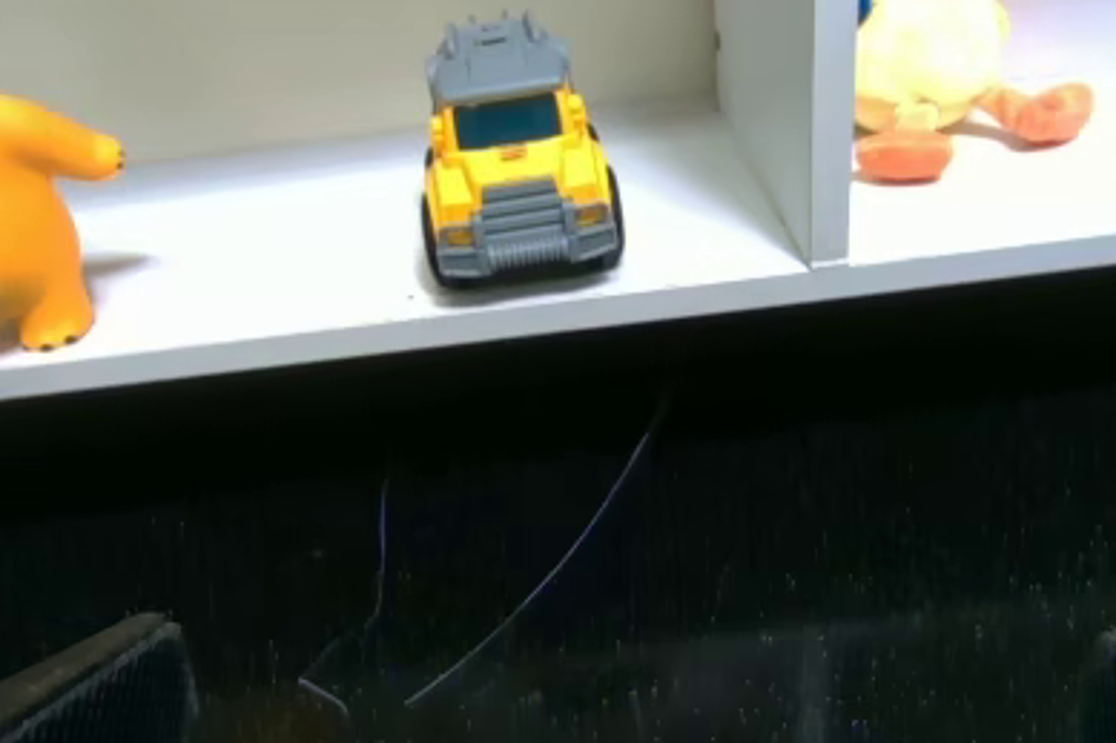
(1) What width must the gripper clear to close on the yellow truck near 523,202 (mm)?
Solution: 54mm.
